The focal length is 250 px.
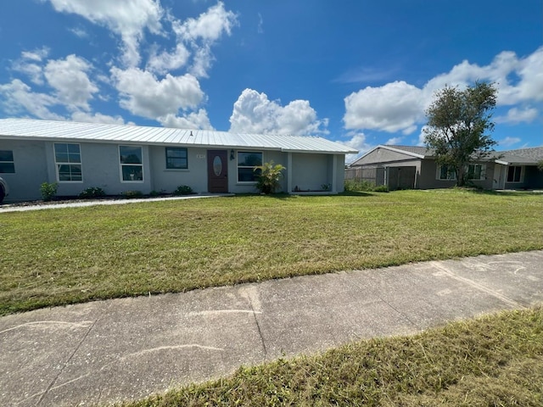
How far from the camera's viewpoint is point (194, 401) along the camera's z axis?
1562 millimetres

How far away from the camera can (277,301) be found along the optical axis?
280cm

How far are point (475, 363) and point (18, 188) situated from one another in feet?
49.1

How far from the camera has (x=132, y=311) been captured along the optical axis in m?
2.57

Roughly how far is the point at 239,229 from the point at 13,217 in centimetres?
620

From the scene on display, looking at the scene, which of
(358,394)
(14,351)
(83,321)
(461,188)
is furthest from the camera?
(461,188)

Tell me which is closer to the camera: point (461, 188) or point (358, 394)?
point (358, 394)

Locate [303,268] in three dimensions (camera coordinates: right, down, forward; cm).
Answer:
(46, 95, 362)

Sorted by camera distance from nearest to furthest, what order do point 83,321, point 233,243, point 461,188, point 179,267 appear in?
point 83,321
point 179,267
point 233,243
point 461,188

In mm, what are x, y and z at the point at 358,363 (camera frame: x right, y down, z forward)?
(657, 1209, 1877)

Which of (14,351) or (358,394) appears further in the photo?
(14,351)

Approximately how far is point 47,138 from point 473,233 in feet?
47.7

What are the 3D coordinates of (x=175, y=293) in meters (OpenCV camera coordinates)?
(-1.14, 1.07, 2.93)

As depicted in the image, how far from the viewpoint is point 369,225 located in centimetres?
620

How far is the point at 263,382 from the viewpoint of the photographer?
1.71 metres

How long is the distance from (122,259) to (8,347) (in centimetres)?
185

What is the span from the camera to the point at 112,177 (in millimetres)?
11156

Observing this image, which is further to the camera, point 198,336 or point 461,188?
point 461,188

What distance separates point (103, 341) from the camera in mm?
2135

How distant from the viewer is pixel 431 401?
1579 mm

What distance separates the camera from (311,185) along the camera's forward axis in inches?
576

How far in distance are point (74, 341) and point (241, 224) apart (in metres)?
4.19

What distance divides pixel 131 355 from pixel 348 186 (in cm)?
1622
